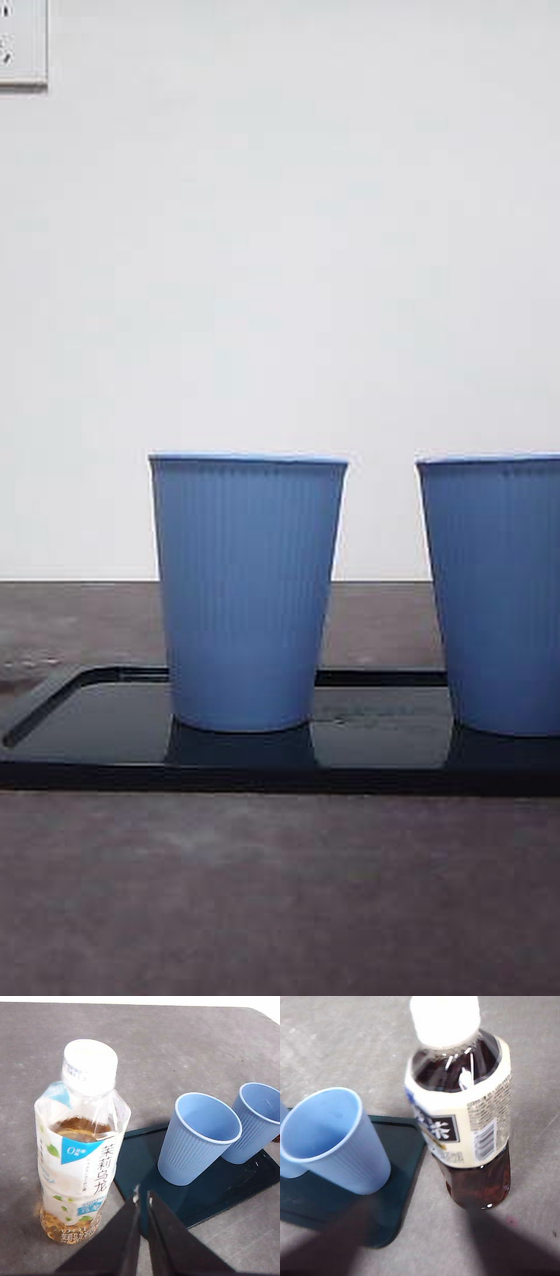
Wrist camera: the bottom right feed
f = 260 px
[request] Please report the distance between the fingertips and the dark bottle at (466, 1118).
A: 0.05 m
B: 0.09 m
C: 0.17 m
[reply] A
